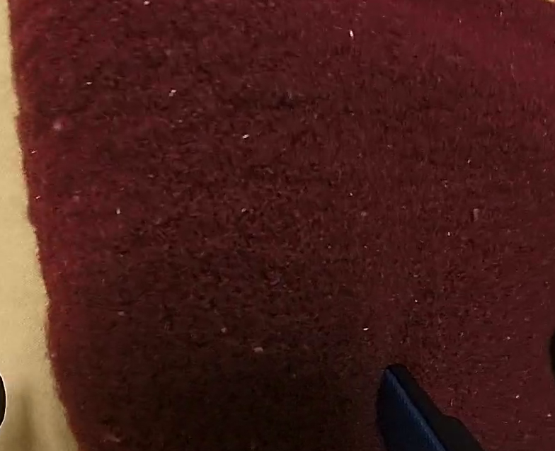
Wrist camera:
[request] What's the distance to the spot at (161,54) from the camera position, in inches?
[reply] 4.9 in
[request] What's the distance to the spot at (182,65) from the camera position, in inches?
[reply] 5.0 in
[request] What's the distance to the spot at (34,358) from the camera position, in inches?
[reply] 4.5 in
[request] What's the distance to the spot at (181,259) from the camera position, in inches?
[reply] 4.6 in
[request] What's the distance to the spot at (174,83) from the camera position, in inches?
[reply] 4.9 in
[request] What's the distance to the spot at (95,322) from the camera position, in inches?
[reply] 4.3 in
